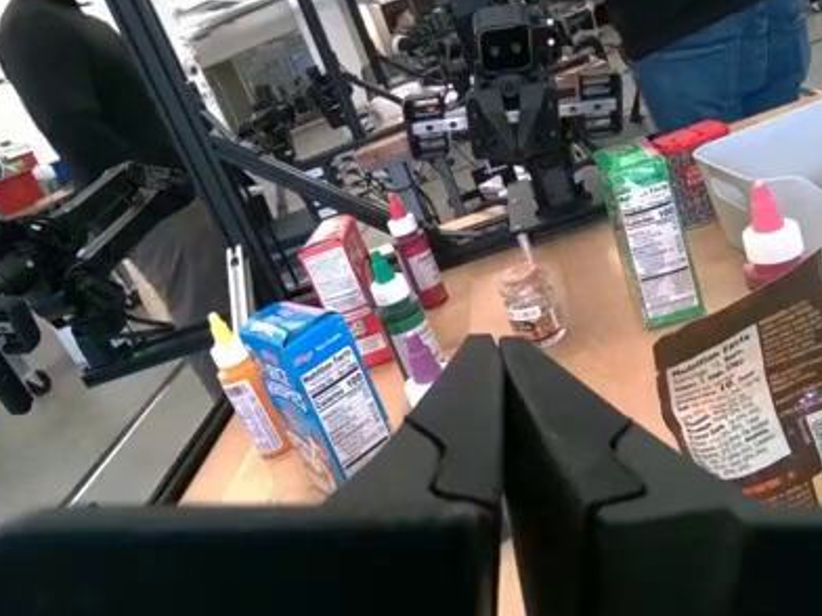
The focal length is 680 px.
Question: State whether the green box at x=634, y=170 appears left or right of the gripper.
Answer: Right

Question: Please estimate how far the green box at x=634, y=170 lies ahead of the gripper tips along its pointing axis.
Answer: About 347 mm

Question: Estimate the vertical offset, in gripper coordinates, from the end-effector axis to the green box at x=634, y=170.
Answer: 53 mm down

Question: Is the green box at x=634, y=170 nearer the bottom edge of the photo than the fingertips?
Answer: No

